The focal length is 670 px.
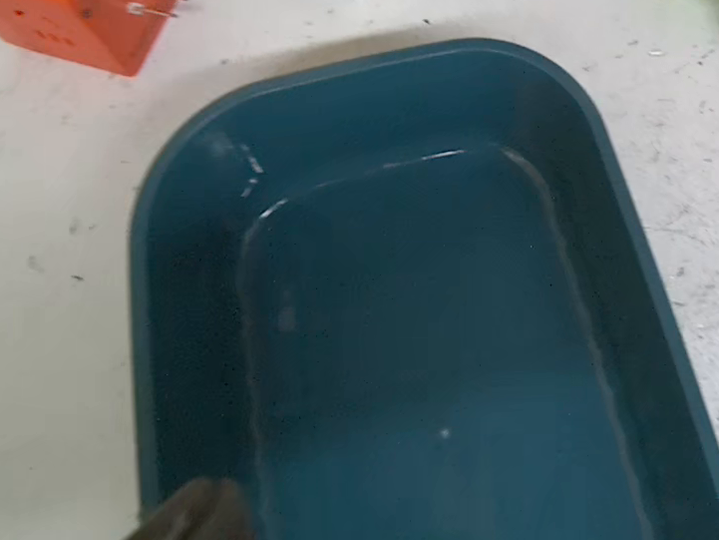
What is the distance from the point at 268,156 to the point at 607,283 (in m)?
0.144

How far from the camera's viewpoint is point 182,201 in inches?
10.41

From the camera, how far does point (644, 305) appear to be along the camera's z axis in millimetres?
221

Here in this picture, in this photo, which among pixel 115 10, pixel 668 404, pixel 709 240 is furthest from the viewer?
pixel 115 10

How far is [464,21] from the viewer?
1.057 feet

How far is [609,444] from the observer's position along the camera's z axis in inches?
10.39

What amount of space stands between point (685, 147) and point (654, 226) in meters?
0.042

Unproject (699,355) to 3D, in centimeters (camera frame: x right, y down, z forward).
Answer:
(14.4, 3.7, 26.8)

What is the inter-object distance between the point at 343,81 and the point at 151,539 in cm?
19.1

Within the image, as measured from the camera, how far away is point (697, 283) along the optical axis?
275 millimetres

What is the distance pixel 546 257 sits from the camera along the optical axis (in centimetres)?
28.5

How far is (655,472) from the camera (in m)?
0.245

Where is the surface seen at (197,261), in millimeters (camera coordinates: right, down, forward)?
(-55, -5, 276)

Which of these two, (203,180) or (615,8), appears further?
(615,8)

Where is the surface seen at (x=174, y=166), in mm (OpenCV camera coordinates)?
(-60, -35, 254)

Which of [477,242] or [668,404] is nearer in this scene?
[668,404]

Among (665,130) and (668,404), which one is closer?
(668,404)

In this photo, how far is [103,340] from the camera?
31.0 cm

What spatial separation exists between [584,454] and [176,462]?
0.143 meters

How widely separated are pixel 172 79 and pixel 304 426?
0.161m

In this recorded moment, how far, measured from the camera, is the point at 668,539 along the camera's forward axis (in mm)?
246

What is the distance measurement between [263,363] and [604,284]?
0.137 meters

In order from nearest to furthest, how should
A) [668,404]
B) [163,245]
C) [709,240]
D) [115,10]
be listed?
1. [668,404]
2. [163,245]
3. [709,240]
4. [115,10]
